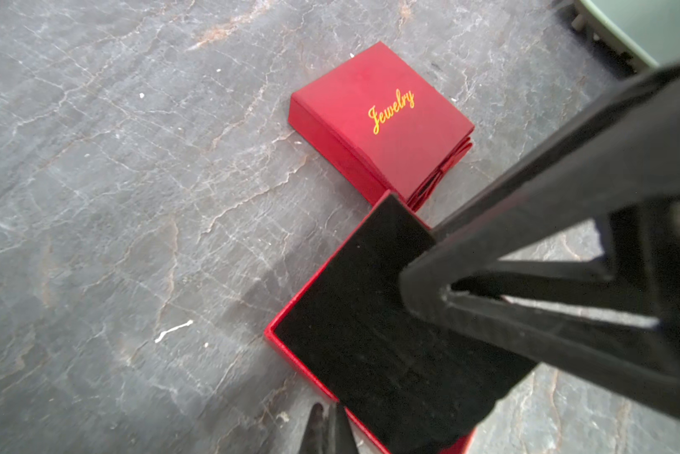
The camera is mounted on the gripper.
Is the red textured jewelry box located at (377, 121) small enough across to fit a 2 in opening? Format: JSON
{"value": false}
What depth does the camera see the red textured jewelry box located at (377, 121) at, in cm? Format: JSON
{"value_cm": 16.1}
